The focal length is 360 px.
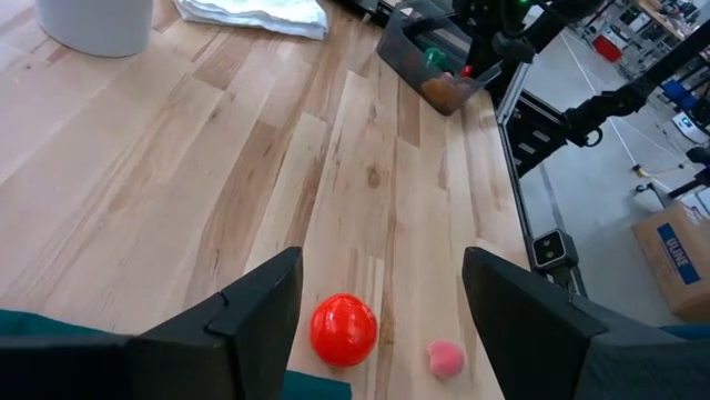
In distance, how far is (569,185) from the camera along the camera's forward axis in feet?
9.352

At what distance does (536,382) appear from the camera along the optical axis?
0.236ft

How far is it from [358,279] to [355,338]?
0.090 m

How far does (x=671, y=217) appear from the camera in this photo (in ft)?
9.077

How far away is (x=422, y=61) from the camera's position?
0.589 meters

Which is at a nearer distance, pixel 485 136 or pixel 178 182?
pixel 178 182

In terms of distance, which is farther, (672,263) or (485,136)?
(672,263)

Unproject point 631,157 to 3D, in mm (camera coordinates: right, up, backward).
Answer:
(2992, 499, -3873)

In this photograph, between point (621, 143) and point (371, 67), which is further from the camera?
point (621, 143)

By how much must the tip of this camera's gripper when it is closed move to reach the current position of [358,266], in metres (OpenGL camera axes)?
(-0.008, -0.047, -0.268)

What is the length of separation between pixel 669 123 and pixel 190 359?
646.2 centimetres

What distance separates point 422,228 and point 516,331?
0.382 metres

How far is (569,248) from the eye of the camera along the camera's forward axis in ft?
1.543

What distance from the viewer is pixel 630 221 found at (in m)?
3.039

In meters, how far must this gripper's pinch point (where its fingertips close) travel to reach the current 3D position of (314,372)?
0.226

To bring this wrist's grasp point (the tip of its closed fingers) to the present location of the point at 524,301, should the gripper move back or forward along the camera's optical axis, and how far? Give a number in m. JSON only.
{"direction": "back", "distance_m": 0.034}

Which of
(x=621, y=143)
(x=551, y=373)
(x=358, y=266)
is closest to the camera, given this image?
(x=551, y=373)

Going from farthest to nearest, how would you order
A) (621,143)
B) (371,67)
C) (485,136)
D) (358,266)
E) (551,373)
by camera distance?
(621,143), (485,136), (371,67), (358,266), (551,373)

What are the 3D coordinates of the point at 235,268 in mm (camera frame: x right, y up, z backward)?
(-105, -56, -310)

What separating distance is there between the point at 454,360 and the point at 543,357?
0.973ft

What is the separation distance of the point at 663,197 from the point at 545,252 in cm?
418.8

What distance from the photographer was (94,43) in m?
0.342

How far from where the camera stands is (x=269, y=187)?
14.74 inches

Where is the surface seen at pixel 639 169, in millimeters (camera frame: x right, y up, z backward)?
(2998, 357, -3774)

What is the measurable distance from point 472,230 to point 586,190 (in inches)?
118.44

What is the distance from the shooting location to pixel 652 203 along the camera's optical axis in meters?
3.535

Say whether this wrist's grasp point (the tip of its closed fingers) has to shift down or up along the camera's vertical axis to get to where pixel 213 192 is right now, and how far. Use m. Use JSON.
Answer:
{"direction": "up", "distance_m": 0.029}
